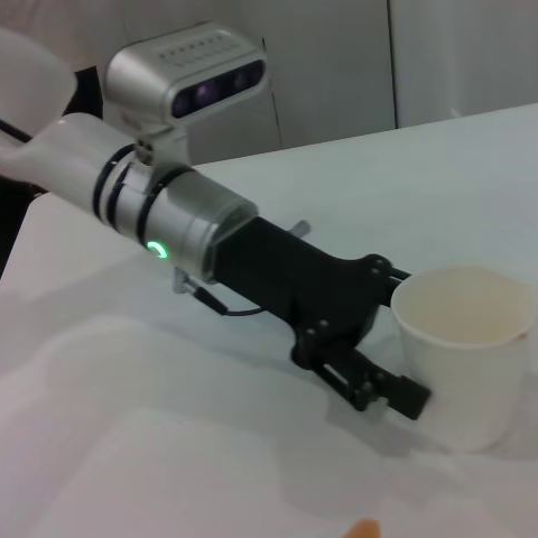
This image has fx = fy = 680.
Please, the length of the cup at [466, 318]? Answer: 10.2 centimetres
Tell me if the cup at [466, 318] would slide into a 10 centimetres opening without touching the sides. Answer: Yes
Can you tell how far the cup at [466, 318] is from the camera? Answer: 38.4 centimetres
